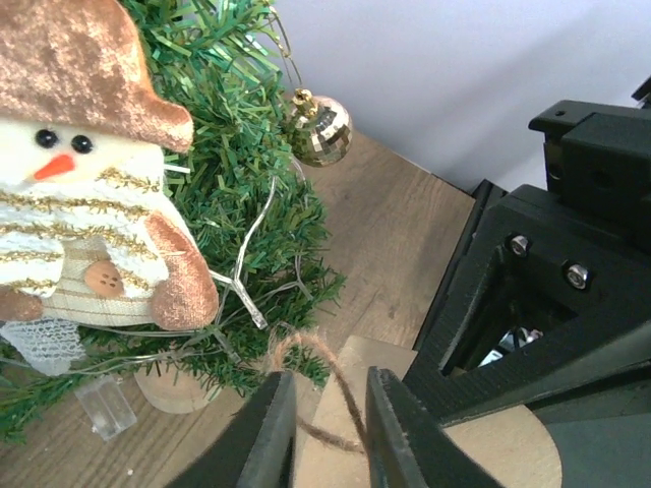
To aim at the gold bauble located at [319, 122], where should the TCP go, across and up or down? Use cm. Answer in JSON. Use signs: + is right and up. -> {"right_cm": -0.6, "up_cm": 4.2}
Still short of the gold bauble located at [319, 122] after the jaws advance 9.4 centimetres straight ahead? Answer in JSON. -> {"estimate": true}
